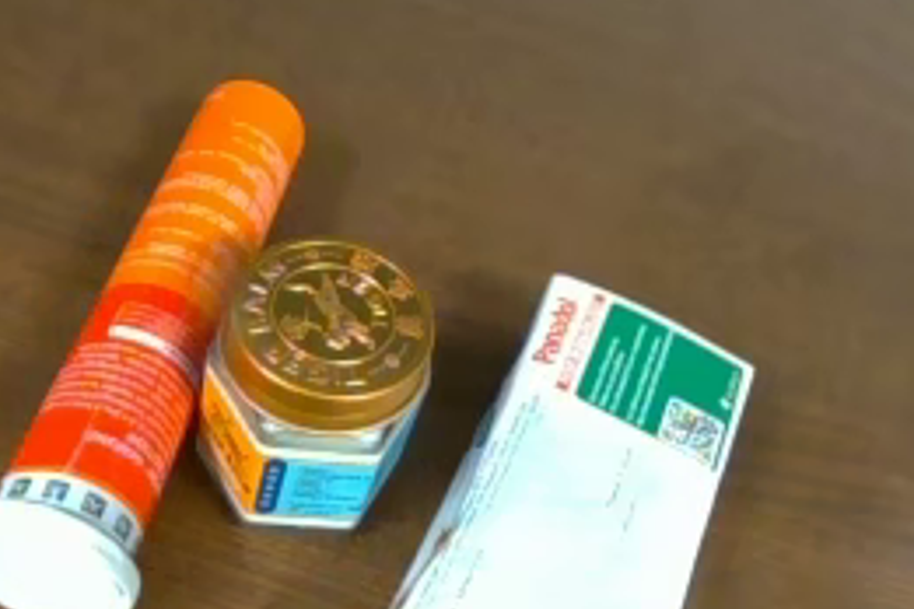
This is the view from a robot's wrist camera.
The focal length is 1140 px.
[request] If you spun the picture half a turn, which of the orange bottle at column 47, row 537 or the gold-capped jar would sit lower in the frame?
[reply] the gold-capped jar
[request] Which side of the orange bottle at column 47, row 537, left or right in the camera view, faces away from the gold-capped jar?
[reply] left
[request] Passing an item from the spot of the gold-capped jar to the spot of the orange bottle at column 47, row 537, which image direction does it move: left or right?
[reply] left
